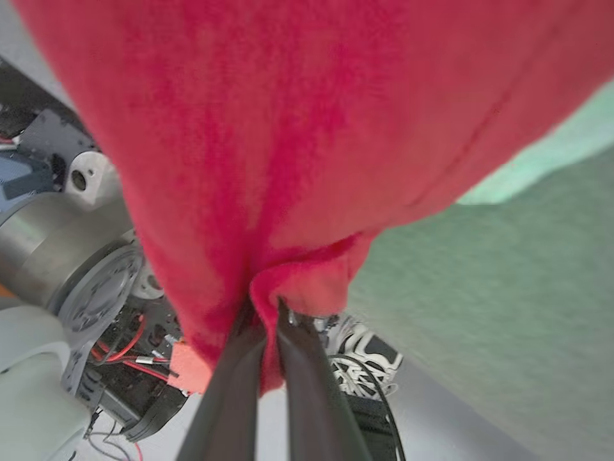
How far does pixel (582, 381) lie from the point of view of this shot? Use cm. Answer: approx. 11.0 cm
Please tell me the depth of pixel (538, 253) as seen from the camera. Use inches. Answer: approx. 3.7 in
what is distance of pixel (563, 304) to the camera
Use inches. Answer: approx. 3.9 in
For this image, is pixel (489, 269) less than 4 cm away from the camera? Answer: nope
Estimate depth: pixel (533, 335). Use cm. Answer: approx. 10.8 cm
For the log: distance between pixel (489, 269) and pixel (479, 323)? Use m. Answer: approx. 0.024 m
